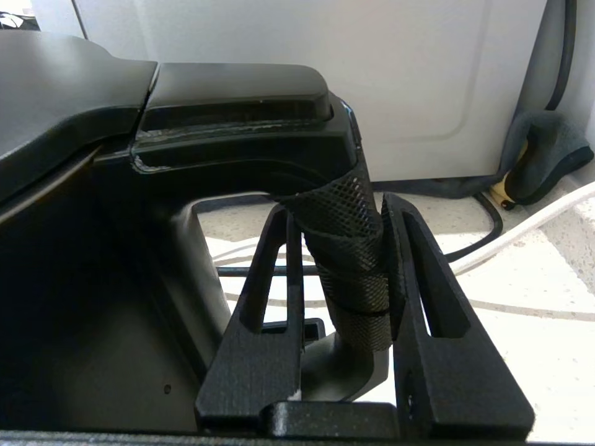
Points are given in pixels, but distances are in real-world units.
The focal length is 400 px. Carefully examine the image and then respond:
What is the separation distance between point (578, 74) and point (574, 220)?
0.103 m

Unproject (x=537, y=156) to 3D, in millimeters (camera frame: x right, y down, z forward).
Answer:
(179, -50, 293)

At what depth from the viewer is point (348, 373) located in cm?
13.5

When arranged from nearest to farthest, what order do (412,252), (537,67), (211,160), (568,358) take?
(211,160) < (412,252) < (568,358) < (537,67)

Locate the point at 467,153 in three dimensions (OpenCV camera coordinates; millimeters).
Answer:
(136, -56, 318)

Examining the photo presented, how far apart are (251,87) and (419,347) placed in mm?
64

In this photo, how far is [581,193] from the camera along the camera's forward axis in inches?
8.57

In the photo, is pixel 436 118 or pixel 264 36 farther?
pixel 436 118

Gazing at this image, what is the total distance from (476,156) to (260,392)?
30.5 centimetres

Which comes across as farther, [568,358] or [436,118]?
[436,118]

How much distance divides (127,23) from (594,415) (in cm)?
34.6

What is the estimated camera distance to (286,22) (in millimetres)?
250

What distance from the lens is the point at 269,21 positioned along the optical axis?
0.250 m

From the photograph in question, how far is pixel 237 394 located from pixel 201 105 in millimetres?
56

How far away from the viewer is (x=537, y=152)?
0.960 ft

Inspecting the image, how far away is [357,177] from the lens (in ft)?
0.305

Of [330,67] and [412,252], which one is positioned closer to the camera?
[412,252]

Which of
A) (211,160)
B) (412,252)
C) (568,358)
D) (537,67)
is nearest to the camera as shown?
(211,160)

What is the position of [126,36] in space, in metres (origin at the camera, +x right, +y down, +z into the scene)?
(-0.106, -0.116, 0.254)

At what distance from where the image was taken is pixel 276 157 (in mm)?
84

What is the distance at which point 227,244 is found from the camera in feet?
1.036

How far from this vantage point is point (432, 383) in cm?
6.8

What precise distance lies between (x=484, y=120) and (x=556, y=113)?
48 millimetres
